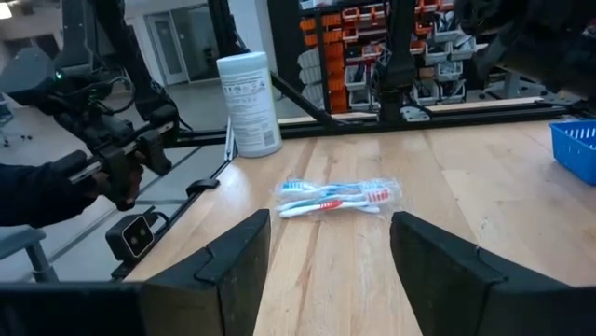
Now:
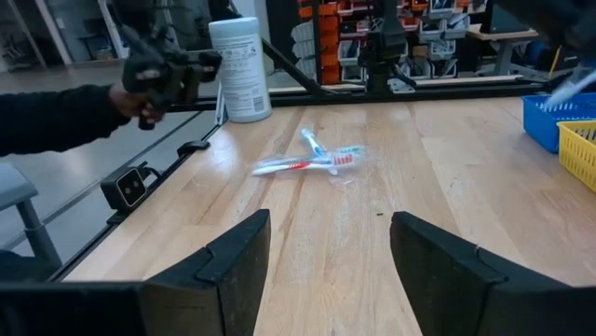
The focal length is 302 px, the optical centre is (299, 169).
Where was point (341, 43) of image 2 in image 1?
[347, 68]
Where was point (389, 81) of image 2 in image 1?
[402, 109]
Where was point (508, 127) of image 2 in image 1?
[536, 156]
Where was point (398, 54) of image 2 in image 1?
[410, 83]
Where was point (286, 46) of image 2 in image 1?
[292, 73]
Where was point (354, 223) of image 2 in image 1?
[379, 275]
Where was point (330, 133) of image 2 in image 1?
[344, 167]
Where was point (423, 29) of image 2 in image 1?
[428, 52]
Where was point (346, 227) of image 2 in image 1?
[371, 279]
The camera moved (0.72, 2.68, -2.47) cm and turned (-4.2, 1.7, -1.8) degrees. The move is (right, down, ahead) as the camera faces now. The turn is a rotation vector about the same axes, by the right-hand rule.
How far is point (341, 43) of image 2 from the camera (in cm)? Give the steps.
Match in image 1: (347, 68)
Lens distortion: small
With the camera's turn undone = (347, 68) rotated by (4.2, -1.7, 1.8) degrees = (343, 45)
Disparity in x = 343 - 341 = 2 px, too small to triangulate
Estimated depth ≈ 239.6 cm
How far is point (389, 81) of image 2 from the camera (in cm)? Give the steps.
Match in image 1: (402, 109)
Lens distortion: small
With the camera's turn undone = (402, 109) rotated by (4.2, -1.7, 1.8) degrees = (396, 89)
Disparity in y = 89 - 81 = 8 px, too small to triangulate
Estimated depth ≈ 71.7 cm
